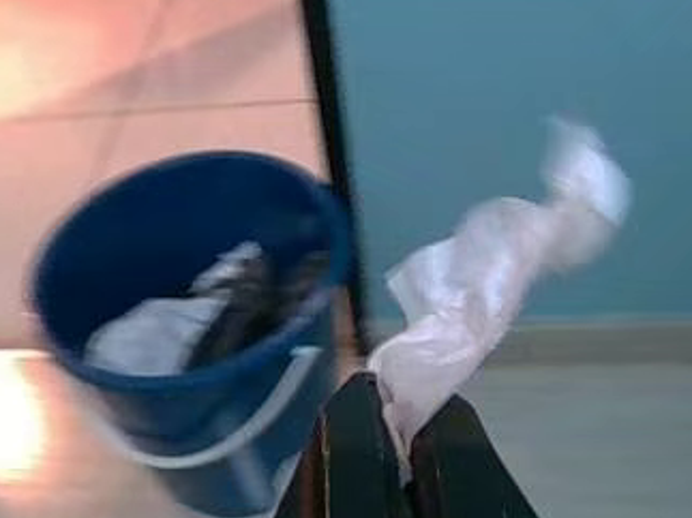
Depth estimate for the spot at x=365, y=185, please.
Answer: 81.7 centimetres
Compute the depth of the bucket at x=185, y=322 in camera coordinates.
Answer: 85.0 centimetres
Check whether the distance from the camera to the spot at x=384, y=433 exceeds 20 centimetres. Return a boolean.
Answer: false
How much distance separates the camera from the spot at x=211, y=277?
Answer: 87.2 centimetres
Please identify which of the spot at x=365, y=63 and the crumpled white tissue at x=489, y=268 is nearest the camera.
Answer: the crumpled white tissue at x=489, y=268
Tell me the distance from the viewpoint to the spot at x=58, y=290.
Answer: 79.0 centimetres
